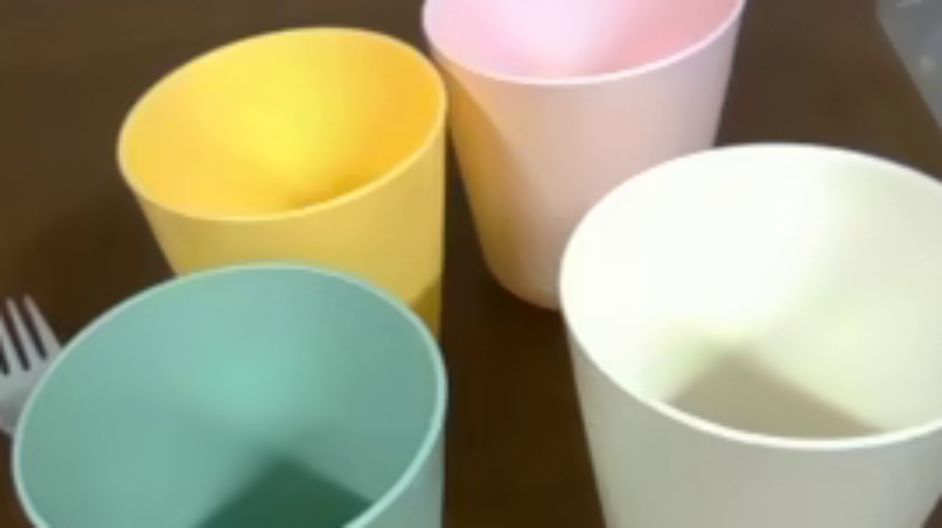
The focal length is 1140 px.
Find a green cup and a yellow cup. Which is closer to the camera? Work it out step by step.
Green cup: at (229, 435), depth: about 25.1 cm
Yellow cup: at (285, 134), depth: about 29.9 cm
Compare the depths: 25.1 < 29.9
Closer: green cup
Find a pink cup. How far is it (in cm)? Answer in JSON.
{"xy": [579, 15], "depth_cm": 31.0}
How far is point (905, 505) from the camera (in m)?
0.190
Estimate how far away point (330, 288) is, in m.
0.219
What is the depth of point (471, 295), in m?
0.332
